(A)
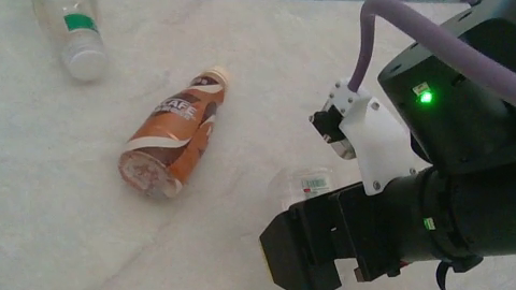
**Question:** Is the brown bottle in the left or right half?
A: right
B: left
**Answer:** B

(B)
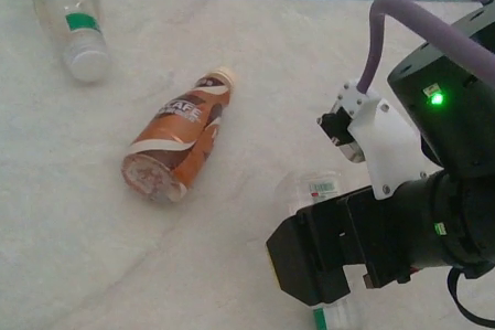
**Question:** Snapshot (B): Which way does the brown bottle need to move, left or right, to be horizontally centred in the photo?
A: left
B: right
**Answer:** B

